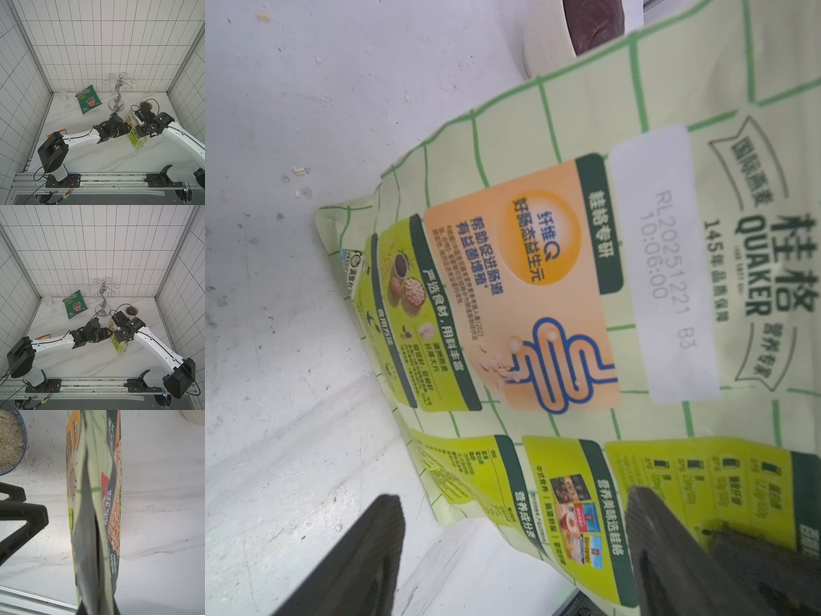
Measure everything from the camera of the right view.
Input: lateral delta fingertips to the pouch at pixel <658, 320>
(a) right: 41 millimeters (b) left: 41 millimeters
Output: (a)
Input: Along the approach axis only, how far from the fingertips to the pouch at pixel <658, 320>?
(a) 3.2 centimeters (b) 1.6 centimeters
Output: (b)
